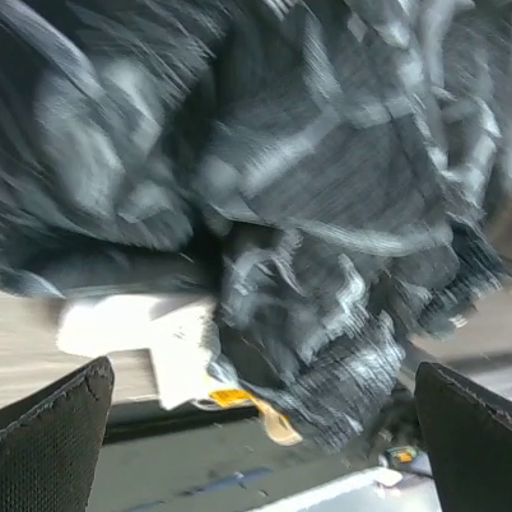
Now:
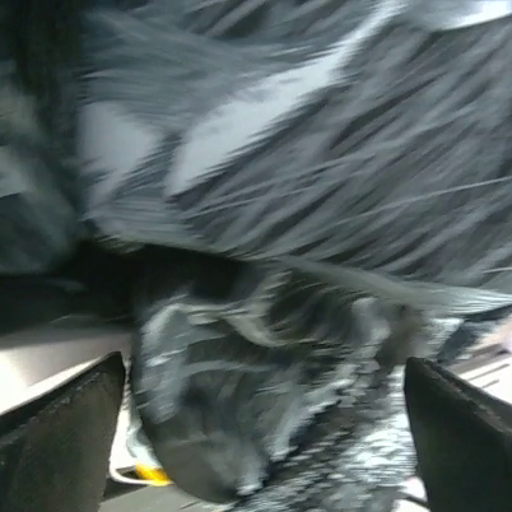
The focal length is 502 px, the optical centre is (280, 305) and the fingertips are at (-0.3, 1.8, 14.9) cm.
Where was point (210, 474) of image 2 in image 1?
[266, 367]
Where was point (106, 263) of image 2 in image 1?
[203, 247]
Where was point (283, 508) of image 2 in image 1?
[309, 395]
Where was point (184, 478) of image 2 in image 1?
[249, 372]
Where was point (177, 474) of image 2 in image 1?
[245, 369]
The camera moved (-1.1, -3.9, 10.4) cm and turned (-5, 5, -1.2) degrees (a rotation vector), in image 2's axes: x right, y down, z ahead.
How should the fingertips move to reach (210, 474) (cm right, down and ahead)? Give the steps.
Same point in image 1: (266, 367)
Lens distortion: small
Without the rotation = (266, 367) rotated by (5, -5, 1.2) degrees = (221, 322)
Parallax in y = 322 − 474 = -152 px
Pixels from centre = 322 − 305 = 17 px
Depth = (focal length × move down − pixels from centre × move ahead) / parallax = (502 × (-3.9) − 17 × 10.4) / (-152) = (-1957.8 − 176.8) / (-152) = -2134.6 / (-152) = 14.0 cm
Right of the camera = (x − centre x) × depth / focal length = (210 − 280) × 14.0 / 502 = -2.0 cm
Down from the camera = (y − centre y) × depth / focal length = (474 − 305) × 14.0 / 502 = 4.7 cm
Offset = (right, down, depth) − fingertips = (-2.0, 4.7, 14.0) − (-0.3, 1.8, 14.9) = (-1.7, 2.9, -0.9) cm
Between the fingers? maybe
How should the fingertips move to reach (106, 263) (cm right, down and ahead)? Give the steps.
Same point in image 1: (203, 247)
Lens distortion: small
Without the rotation = (203, 247) rotated by (5, -5, 1.2) degrees = (158, 198)
Parallax in y = 198 − 263 = -65 px
Pixels from centre = 198 − 305 = -107 px
Depth = (focal length × move down − pixels from centre × move ahead) / parallax = (502 × (-3.9) − (-107) × 10.4) / (-65) = (-1957.8 − (-1112.8)) / (-65) = -845 / (-65) = 13.0 cm
Right of the camera = (x − centre x) × depth / focal length = (106 − 280) × 13.0 / 502 = -4.5 cm
Down from the camera = (y − centre y) × depth / focal length = (263 − 305) × 13.0 / 502 = -1.1 cm
Offset = (right, down, depth) − fingertips = (-4.5, -1.1, 13.0) − (-0.3, 1.8, 14.9) = (-4.2, -2.9, -1.9) cm
Between the fingers? no
